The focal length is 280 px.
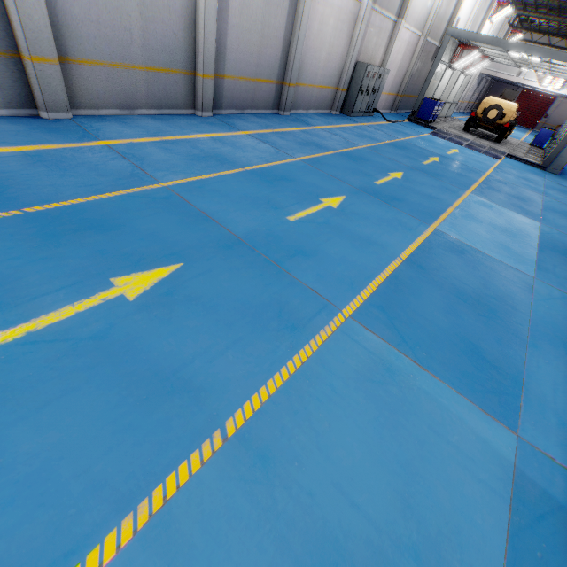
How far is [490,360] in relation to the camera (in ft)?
11.6

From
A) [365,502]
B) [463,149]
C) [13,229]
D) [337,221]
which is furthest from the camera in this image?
[463,149]

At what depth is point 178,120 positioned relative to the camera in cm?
798

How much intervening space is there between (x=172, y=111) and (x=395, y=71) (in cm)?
1516

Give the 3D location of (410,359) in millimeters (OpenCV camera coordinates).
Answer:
(1458, 869, 3252)

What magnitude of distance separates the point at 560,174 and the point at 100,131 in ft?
69.3

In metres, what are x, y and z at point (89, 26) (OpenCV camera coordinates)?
(-4.05, -5.39, 5.93)

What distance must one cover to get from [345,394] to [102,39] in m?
8.59

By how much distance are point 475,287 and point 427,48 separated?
70.0 feet

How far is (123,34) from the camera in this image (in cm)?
642

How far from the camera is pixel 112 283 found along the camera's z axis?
124 inches

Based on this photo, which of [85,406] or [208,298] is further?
[208,298]

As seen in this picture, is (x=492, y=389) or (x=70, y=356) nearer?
(x=70, y=356)

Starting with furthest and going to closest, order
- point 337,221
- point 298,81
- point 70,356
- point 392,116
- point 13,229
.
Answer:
point 392,116 > point 298,81 > point 337,221 > point 13,229 > point 70,356

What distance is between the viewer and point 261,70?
973 centimetres

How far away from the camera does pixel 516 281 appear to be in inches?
205

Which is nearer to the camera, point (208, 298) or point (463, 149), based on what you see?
point (208, 298)

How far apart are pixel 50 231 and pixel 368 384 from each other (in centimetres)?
417

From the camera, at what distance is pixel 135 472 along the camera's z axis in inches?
76.7

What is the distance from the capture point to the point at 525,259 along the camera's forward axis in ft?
19.8

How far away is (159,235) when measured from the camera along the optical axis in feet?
13.0

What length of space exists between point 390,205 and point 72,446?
6832 mm

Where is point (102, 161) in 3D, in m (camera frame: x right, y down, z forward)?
(-3.31, -2.23, 5.18)
